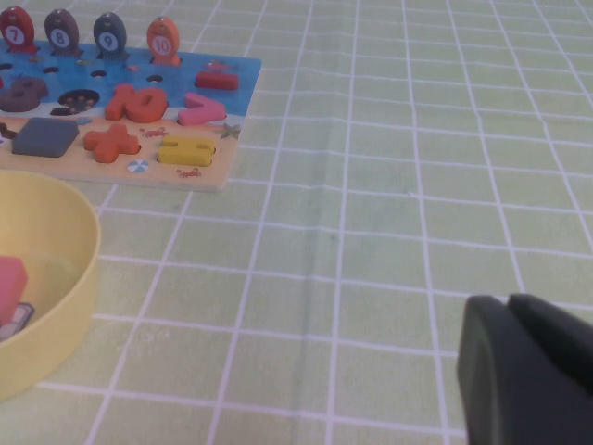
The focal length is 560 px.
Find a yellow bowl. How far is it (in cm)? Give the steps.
Pixel: (50, 229)
Opposite edges: (50, 177), (50, 372)
Size in the image = 372 − 177 = 195 px
Real size ≈ 10.4 cm
Distance from the camera = focal length × real size ÷ size in the image = 560 × 10.4 ÷ 195 = 29.9 cm
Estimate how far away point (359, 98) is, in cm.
46.7
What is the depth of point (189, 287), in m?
0.31
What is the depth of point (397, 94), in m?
0.47
